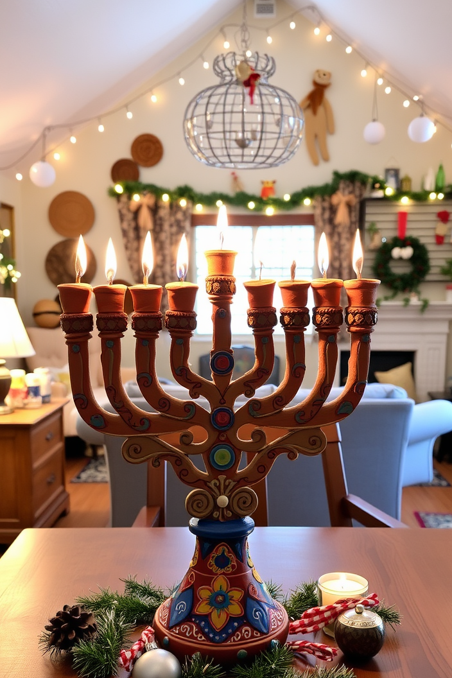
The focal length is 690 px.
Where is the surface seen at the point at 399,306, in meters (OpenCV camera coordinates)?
(1.61, -0.30, 6.47)

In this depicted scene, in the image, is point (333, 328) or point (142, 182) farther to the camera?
point (142, 182)

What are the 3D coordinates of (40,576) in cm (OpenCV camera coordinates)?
(-35, 44, 127)

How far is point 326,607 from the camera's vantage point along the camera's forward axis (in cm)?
100

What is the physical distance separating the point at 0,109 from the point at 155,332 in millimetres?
4267

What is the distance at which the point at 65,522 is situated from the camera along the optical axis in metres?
4.09

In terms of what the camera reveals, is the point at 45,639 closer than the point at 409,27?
Yes

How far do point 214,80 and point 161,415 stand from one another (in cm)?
626

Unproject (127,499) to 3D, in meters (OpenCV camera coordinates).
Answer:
(-0.44, 0.72, 3.07)

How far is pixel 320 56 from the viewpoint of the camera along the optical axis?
6.65 metres

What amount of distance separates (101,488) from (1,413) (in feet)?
4.31

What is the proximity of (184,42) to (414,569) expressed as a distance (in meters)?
5.98

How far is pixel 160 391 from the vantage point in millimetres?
964

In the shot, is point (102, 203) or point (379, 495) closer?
point (379, 495)

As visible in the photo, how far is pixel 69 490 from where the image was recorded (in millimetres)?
4789

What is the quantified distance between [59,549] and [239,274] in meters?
5.77

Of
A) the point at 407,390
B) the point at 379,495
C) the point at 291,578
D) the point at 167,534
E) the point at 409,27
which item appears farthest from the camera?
the point at 407,390

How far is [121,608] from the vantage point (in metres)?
1.08

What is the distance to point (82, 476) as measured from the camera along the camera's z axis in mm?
5174

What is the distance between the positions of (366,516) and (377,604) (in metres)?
0.69

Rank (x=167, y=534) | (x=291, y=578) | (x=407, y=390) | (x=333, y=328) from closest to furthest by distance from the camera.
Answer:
(x=333, y=328), (x=291, y=578), (x=167, y=534), (x=407, y=390)

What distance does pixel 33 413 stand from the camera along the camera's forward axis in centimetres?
381

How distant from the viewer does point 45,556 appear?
4.51 ft
